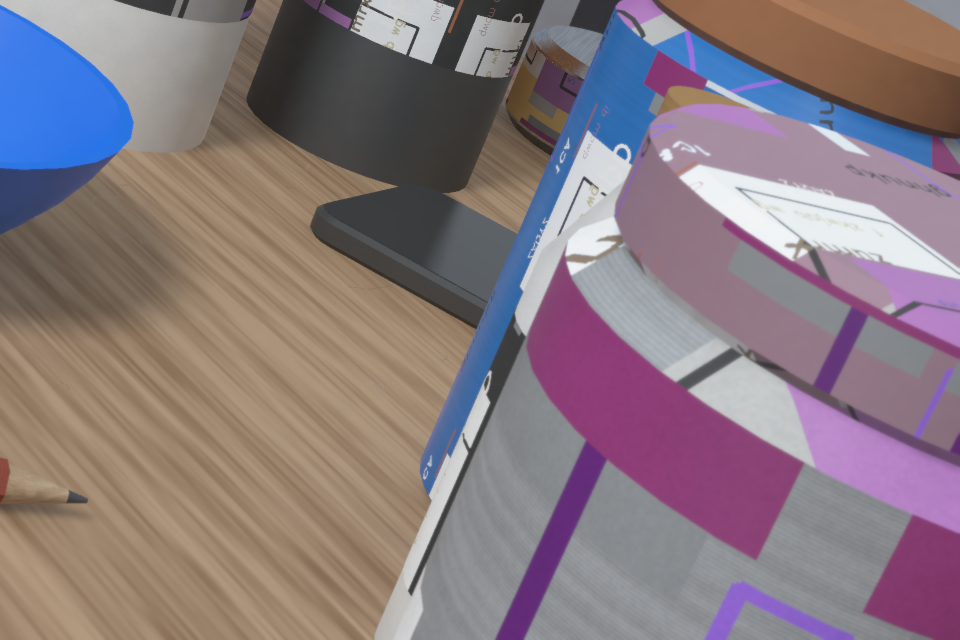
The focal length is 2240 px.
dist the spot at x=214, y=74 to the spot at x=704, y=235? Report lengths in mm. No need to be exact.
397 mm
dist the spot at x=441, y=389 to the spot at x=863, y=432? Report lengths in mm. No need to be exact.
308 mm
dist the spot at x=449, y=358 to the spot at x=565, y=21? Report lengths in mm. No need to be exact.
2933 mm
